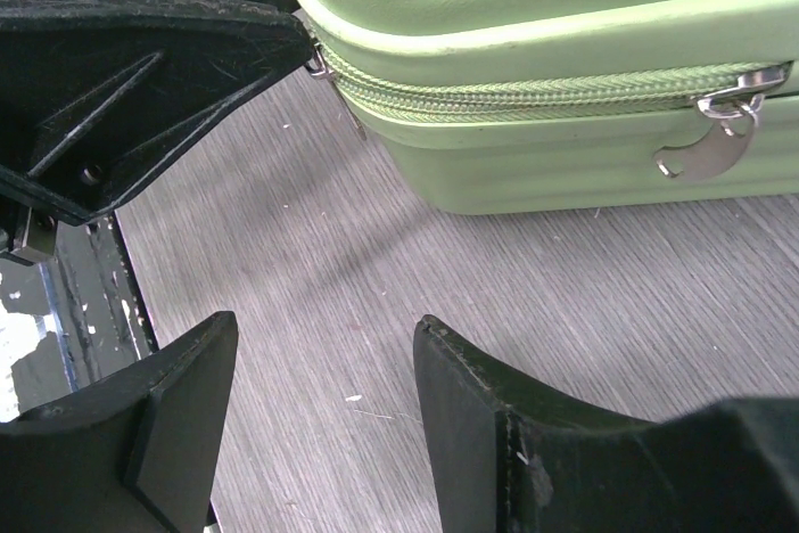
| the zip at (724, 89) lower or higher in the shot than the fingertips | Higher. |
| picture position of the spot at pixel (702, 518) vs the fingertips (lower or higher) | Lower. |
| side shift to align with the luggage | Right by 5.2 cm. |
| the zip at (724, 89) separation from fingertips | 11.0 cm. |
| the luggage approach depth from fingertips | 1.5 cm. |
